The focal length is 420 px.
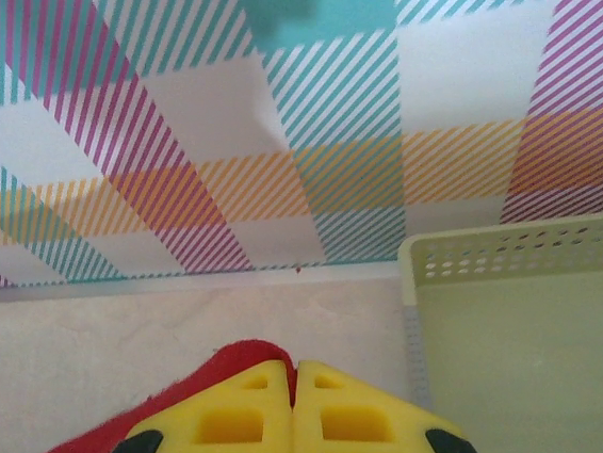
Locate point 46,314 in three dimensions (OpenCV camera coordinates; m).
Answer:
(-0.318, 0.110, 0.506)

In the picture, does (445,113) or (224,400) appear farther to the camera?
(445,113)

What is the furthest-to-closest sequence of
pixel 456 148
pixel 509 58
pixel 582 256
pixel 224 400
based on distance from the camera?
pixel 582 256
pixel 456 148
pixel 509 58
pixel 224 400

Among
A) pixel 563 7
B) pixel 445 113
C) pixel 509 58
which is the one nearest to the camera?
pixel 563 7

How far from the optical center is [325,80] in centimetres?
28.4

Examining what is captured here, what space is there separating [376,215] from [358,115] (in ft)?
0.404

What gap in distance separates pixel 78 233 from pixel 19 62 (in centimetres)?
21.9

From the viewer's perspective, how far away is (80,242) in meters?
0.468

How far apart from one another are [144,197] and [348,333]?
0.238m

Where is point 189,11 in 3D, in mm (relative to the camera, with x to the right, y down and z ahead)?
(-67, -129, 247)

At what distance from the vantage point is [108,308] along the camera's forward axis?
491 mm

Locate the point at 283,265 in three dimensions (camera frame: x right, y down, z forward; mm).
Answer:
(-21, 46, 487)

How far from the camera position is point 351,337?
0.410m

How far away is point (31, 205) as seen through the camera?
412 millimetres

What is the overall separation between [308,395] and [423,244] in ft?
1.015

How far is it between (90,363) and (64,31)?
0.349m

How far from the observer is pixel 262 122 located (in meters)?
0.316

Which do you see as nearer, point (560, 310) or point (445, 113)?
point (445, 113)

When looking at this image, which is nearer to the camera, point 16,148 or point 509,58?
point 509,58

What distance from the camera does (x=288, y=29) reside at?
255 millimetres

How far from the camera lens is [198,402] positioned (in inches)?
2.83

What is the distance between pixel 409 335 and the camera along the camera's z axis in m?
0.317

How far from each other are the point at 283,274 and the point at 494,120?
27.1cm
